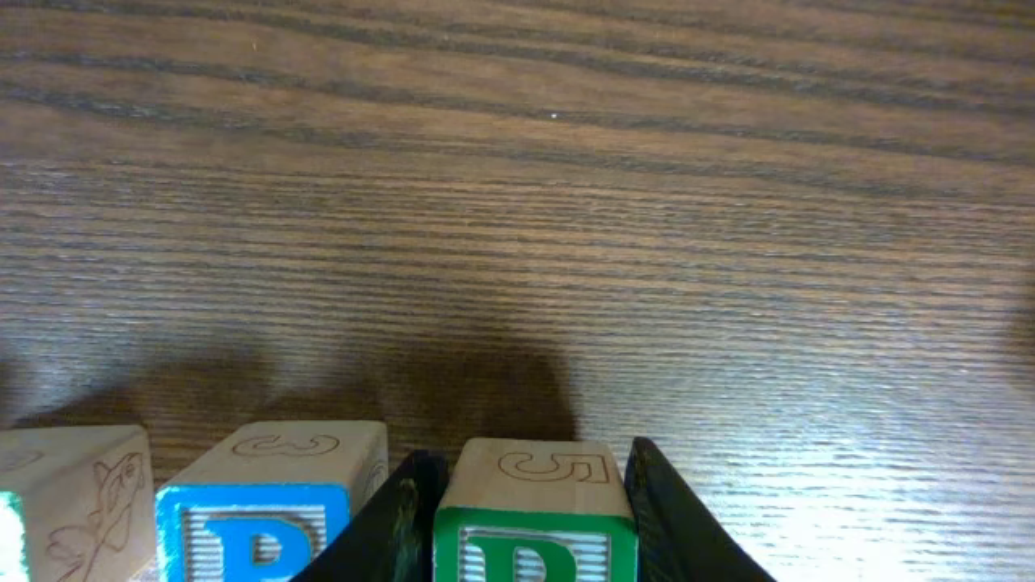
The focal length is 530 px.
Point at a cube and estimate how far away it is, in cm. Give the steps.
Position in the image: (534, 518)
Edges: (439, 510), (629, 510)
Span in the image = 629 - 439 = 190 px
Actual span ~ 3.0 cm
Distance = focal length * actual span / span in the image = 530 * 3.0 / 190 = 8.4 cm
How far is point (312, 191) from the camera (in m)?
0.11
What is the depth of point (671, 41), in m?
0.11
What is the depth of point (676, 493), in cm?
7.3
